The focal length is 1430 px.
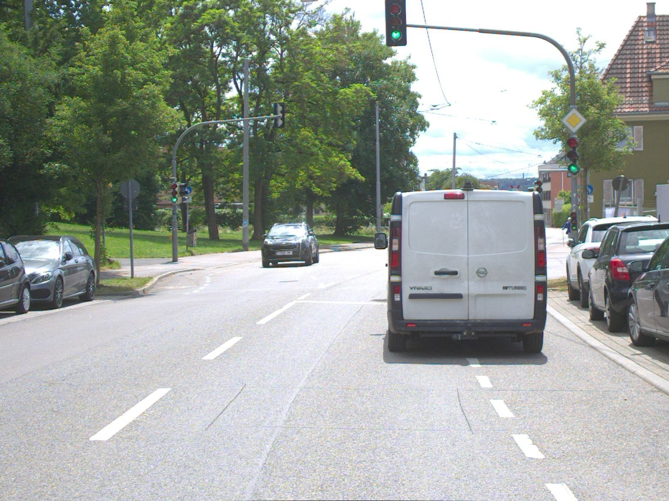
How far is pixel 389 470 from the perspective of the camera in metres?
9.04

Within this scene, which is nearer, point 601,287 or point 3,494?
point 3,494

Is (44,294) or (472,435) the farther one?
(44,294)

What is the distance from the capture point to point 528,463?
929 cm

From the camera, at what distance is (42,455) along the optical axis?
9.35 meters

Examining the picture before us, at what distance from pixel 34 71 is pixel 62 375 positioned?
21.1m

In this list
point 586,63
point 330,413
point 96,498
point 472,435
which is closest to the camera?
point 96,498

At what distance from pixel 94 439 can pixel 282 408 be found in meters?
2.24

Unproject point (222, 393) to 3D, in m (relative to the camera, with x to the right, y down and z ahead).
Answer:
(-1.01, 1.27, 12.89)

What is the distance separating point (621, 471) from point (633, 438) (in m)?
1.47

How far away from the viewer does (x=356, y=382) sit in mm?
13942

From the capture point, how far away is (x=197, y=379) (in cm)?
1395

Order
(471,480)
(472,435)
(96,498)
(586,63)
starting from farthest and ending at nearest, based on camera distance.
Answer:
1. (586,63)
2. (472,435)
3. (471,480)
4. (96,498)

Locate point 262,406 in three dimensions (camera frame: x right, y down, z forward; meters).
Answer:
(-0.60, 1.29, 11.94)

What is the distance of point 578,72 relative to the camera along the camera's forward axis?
34.1 m

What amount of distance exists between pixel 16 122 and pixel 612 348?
68.6ft

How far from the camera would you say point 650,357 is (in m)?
16.3

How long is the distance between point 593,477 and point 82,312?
19038 millimetres

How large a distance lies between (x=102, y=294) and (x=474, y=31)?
10033 mm

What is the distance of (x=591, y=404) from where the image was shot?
12.4 meters

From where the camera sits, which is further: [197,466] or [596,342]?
[596,342]

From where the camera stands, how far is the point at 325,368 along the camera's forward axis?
49.8 feet

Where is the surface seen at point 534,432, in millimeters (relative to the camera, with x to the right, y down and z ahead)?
(1514, 1371, 10843)
